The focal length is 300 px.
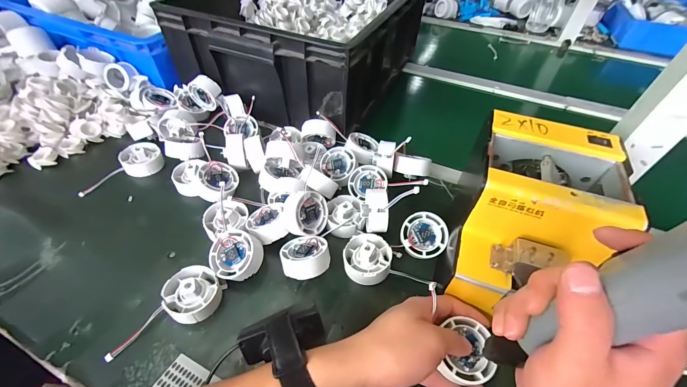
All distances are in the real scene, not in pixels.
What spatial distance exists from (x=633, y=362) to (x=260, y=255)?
313 mm

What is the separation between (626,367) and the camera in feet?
0.494

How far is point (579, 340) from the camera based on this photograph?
0.146m

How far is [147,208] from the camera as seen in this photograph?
0.444 meters

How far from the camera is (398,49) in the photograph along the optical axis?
2.189 ft

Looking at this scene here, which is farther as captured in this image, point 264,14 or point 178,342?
point 264,14

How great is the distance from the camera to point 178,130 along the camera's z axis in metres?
0.488

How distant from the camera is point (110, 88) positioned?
544mm

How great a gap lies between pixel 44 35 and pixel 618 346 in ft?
3.011

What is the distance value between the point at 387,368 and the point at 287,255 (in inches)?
6.48

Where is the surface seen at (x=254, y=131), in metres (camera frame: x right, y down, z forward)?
(-0.146, -0.102, 0.496)

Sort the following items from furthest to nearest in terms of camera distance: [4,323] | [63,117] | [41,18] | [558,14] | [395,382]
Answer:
[558,14]
[41,18]
[63,117]
[4,323]
[395,382]

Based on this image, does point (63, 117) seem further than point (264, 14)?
No

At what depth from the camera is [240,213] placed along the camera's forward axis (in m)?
0.402

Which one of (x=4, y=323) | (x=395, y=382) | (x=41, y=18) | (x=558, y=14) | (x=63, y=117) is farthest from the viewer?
(x=558, y=14)

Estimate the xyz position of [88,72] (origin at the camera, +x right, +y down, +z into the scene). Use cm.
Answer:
(-45.7, -21.6, 54.4)

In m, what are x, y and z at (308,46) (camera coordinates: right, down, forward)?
(-0.048, -0.199, 0.410)

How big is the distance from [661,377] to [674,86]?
0.914 ft

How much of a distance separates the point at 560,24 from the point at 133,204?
3.845 ft

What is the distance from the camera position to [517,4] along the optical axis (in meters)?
0.969

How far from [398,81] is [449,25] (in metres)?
0.350

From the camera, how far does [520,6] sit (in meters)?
0.965

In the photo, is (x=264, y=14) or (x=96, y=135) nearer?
(x=96, y=135)
